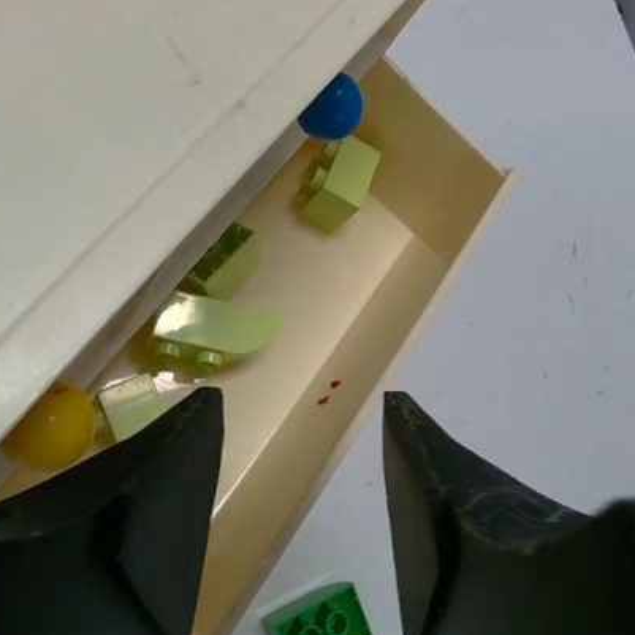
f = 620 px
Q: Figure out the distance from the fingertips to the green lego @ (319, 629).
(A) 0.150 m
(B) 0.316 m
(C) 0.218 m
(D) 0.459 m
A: C
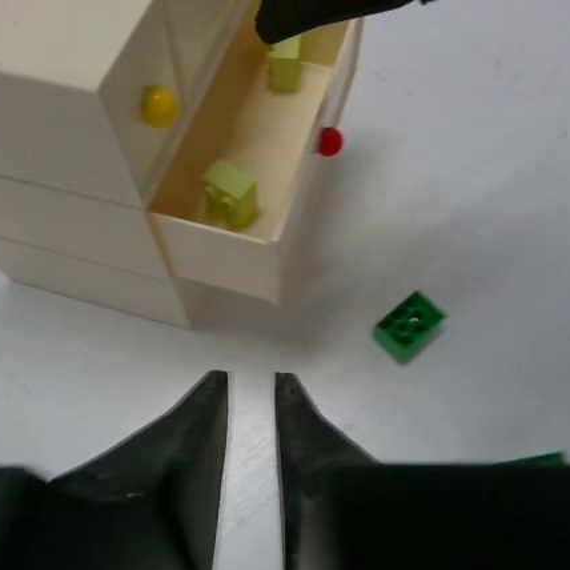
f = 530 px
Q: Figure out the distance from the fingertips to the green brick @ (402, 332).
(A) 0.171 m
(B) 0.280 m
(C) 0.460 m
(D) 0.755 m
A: B
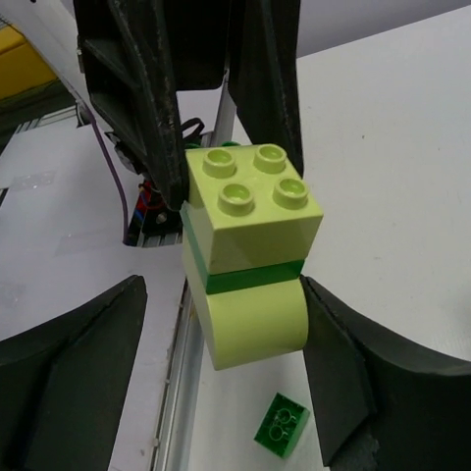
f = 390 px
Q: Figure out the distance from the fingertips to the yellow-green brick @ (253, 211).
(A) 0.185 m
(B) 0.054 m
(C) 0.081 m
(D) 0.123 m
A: B
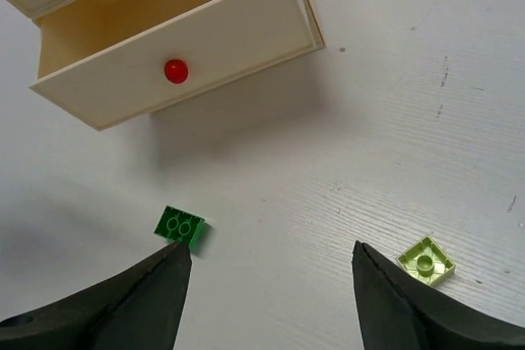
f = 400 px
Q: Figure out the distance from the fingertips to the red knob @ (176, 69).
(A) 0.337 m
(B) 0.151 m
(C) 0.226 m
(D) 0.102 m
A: C
